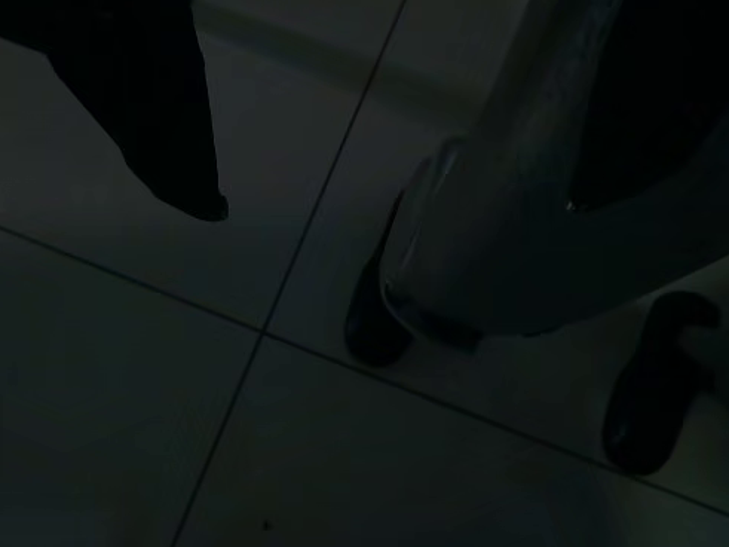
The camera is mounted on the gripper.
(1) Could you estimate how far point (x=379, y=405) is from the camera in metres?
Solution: That's 0.544 metres.
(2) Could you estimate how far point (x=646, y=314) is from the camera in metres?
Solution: That's 0.570 metres.
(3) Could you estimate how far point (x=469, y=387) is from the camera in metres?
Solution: That's 0.554 metres.
